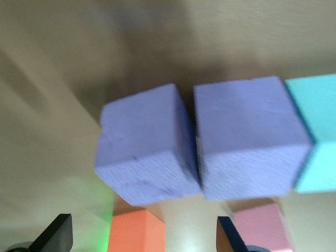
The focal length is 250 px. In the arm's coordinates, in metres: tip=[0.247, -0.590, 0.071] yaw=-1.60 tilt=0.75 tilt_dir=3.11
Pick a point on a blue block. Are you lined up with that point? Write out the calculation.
Blue block: pixel (329, 133)
Where the gripper would land if it went straight down: (145, 196)
Offset right in the picture ≈ 0.110 m
Offset up in the picture ≈ 0.057 m
Picture right, in the arm's axes = (cos(yaw), sin(yaw)) = (cos(-1.60), sin(-1.60)) = (-0.029, -1.000)
Picture up, in the arm's axes = (-sin(yaw), cos(yaw)) = (1.000, -0.029)
Move = offset right * picture right + offset up * picture up = 0.110 * (-0.029, -1.000) + 0.057 * (1.000, -0.029) = (0.054, -0.112) m
Goal = tip + move = (0.247, -0.590) + (0.054, -0.112) = (0.301, -0.702) m
Distance to move = sqrt(0.054^2 + (-0.112)^2) = 0.124 m
Lined up (within 0.02 m)? 0.124 >= 0.02, so no
